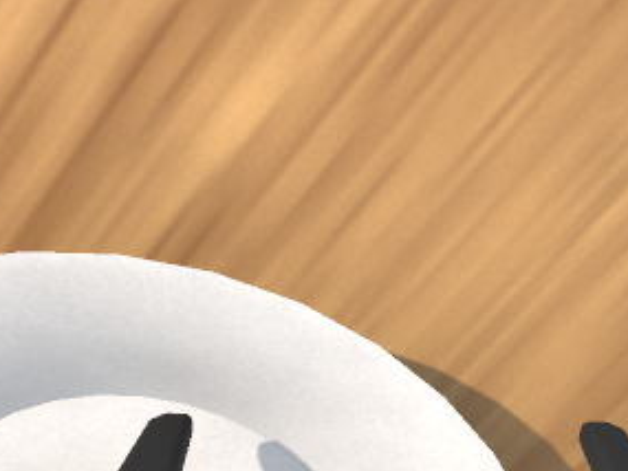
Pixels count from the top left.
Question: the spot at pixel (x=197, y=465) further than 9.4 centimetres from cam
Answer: yes

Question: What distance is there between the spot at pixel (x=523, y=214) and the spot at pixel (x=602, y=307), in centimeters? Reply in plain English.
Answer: The vector from the spot at pixel (x=523, y=214) to the spot at pixel (x=602, y=307) has a length of 2.3 centimetres.

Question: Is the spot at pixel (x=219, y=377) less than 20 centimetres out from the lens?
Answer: yes

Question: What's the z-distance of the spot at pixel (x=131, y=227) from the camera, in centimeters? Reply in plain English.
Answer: The estimated depth of the spot at pixel (x=131, y=227) from the camera is 12.1 centimetres.

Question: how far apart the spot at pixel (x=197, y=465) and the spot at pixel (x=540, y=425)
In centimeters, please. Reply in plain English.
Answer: Between the spot at pixel (x=197, y=465) and the spot at pixel (x=540, y=425), the distance is 6.3 centimetres.

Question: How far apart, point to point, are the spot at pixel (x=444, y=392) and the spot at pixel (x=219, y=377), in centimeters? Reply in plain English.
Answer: Between the spot at pixel (x=444, y=392) and the spot at pixel (x=219, y=377), the distance is 4.1 centimetres.

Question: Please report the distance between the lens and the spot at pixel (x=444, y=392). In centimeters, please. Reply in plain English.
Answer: The distance from the camera to the spot at pixel (x=444, y=392) comes out to 13.1 centimetres.

